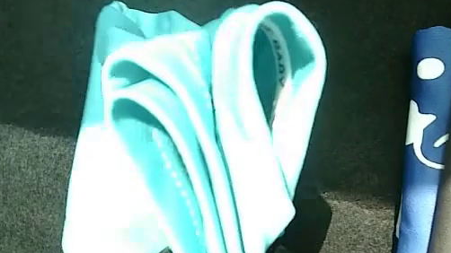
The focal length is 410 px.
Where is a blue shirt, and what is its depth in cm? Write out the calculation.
Location: (425, 149)
Endpoints: (403, 156), (443, 160)
Span in pixels = sqrt((443 - 403)^2 + (160 - 156)^2) = 40 px
Real span ≈ 2.0 cm
Distance = focal length * real span / span in pixels = 410 * 2.0 / 40 = 20.5 cm
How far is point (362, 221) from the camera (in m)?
0.241
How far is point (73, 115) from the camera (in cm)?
23.2
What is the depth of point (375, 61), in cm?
21.7
